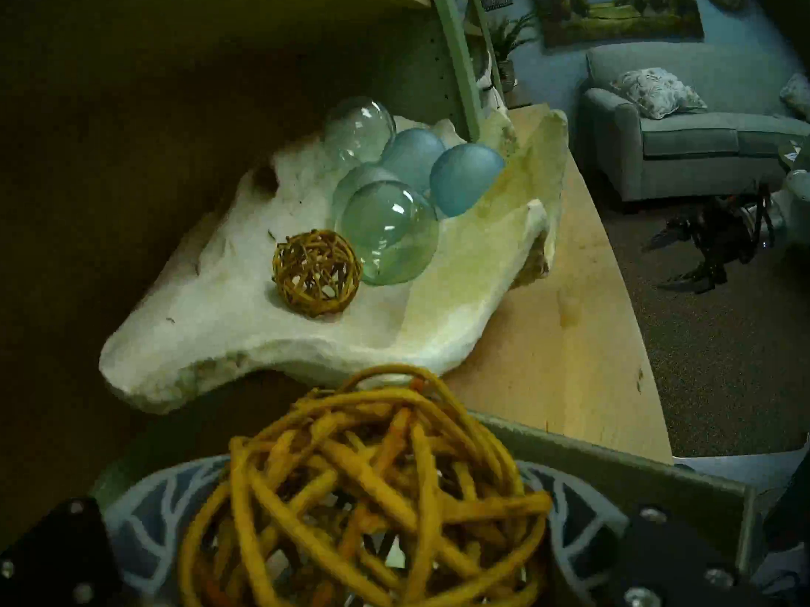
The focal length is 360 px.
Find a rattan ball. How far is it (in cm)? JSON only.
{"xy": [318, 270], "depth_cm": 30.1}
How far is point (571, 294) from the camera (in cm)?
35.9
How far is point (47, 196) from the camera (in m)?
0.274
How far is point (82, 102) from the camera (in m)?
0.250
